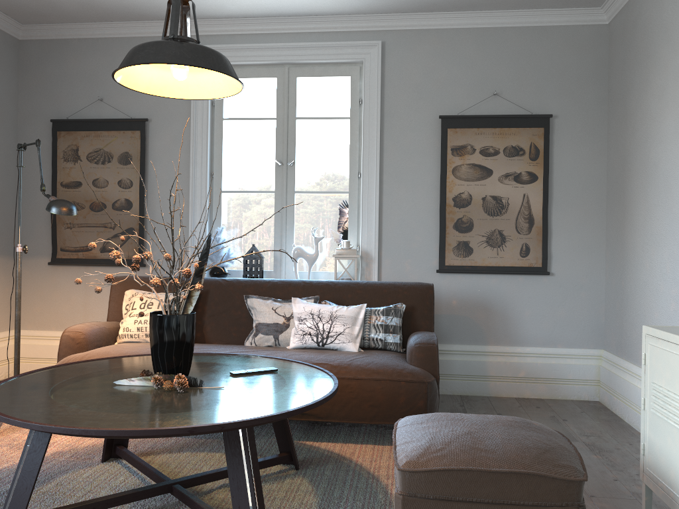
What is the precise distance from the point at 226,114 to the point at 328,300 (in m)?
1.75

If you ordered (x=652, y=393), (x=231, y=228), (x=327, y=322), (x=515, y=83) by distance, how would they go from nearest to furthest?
(x=652, y=393), (x=327, y=322), (x=515, y=83), (x=231, y=228)

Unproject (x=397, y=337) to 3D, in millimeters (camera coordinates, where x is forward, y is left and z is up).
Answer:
(3509, -346, -515)

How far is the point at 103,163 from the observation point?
14.9 feet

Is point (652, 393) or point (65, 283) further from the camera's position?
point (65, 283)

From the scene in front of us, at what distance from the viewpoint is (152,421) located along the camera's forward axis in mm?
1777

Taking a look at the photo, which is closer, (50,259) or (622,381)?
(622,381)

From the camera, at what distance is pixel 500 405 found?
12.9ft

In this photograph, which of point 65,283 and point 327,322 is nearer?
point 327,322

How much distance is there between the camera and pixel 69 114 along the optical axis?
461 cm

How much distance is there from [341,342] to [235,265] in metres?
1.44

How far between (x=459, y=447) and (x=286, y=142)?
3.12 metres

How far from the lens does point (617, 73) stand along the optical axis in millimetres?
3959

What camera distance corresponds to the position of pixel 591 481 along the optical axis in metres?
2.63

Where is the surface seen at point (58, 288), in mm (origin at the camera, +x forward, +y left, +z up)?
(4611, 2207, -298)

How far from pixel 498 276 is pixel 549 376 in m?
0.78

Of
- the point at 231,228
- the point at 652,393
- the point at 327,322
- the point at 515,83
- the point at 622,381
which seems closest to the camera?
the point at 652,393

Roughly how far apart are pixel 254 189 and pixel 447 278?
1.59 metres

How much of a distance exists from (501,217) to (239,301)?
1932 millimetres

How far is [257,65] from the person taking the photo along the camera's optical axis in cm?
450

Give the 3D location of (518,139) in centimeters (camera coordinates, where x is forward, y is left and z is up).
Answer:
(417, -127, 79)

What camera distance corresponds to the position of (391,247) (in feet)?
14.2

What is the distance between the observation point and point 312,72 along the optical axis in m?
4.43
